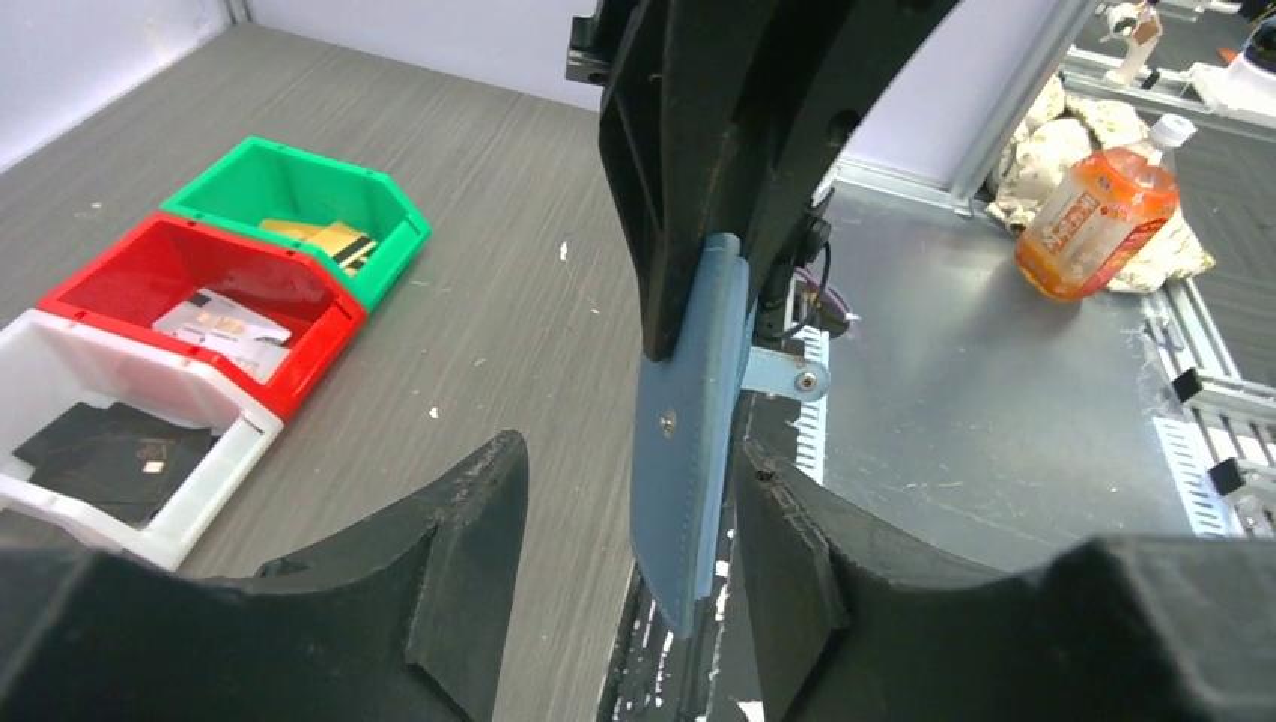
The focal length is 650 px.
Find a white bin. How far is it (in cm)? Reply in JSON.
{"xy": [211, 482], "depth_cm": 43.4}
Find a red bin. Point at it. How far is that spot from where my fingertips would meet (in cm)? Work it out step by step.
Where the fingertips would meet: at (626, 443), depth ~ 14.9 cm
Red bin: at (309, 352), depth ~ 50.9 cm
Forward = object depth - fingertip depth = 50.9 - 14.9 = 36.0 cm
Right of the fingertips ~ -25.6 cm
Down from the fingertips ~ -2.8 cm
Distance = sqrt(forward**2 + right**2 + down**2) = sqrt(36.0**2 + (-25.6)**2 + (-2.8)**2) = 44.3 cm
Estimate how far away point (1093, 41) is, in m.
1.150
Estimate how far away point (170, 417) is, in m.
0.497
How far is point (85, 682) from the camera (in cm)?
3.6
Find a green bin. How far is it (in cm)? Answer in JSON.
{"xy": [394, 227], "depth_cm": 62.7}
